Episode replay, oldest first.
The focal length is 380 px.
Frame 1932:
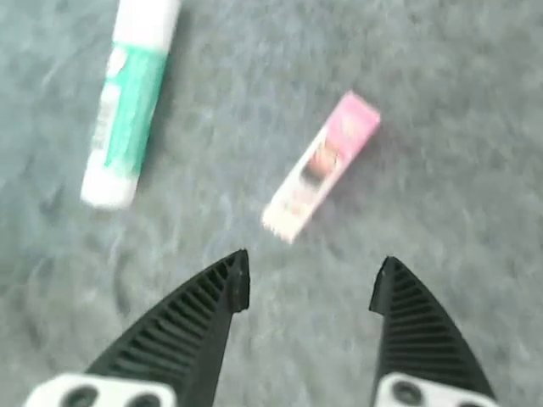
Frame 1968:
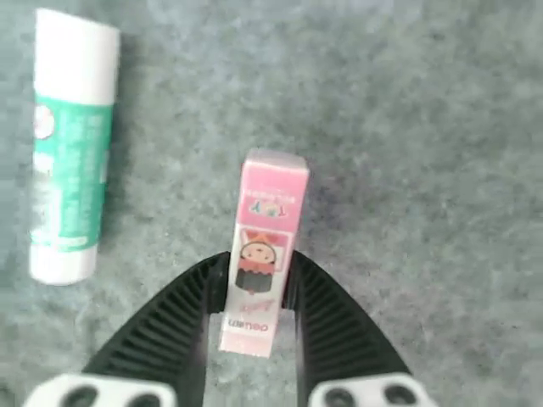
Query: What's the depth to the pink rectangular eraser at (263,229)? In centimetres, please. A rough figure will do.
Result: About 11 cm
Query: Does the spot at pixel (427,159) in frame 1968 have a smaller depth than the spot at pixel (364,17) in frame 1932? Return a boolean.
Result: True
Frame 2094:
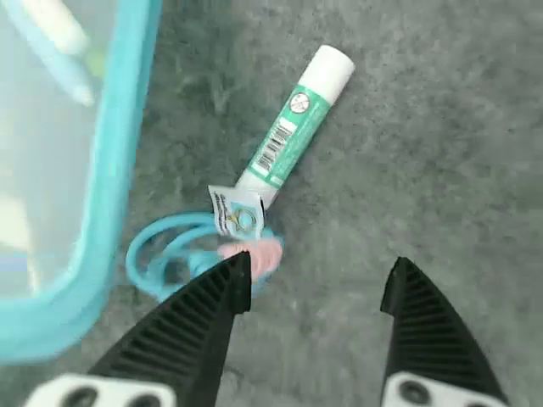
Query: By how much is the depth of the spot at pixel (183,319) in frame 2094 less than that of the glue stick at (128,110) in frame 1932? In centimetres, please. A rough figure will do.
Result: 5 cm
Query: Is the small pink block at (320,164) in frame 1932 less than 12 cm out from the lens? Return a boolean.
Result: False
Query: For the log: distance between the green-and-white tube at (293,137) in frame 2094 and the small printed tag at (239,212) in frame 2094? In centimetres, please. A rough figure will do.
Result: About 5 cm
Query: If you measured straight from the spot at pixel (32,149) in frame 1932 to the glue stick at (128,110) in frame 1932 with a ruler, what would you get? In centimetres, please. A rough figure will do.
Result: About 6 cm
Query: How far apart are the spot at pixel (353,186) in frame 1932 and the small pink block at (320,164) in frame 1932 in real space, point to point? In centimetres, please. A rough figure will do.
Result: About 2 cm
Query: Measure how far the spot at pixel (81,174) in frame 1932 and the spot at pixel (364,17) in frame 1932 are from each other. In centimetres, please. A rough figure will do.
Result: About 14 cm
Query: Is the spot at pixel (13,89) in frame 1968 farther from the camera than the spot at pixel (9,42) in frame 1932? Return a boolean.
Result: False
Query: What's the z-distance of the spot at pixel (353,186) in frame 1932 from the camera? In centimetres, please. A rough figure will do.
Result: About 17 cm
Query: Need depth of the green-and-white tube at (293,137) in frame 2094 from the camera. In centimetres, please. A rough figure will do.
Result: About 19 cm
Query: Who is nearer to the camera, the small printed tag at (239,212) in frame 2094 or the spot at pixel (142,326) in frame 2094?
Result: The spot at pixel (142,326) in frame 2094
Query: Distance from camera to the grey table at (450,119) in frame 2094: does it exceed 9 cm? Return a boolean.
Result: True
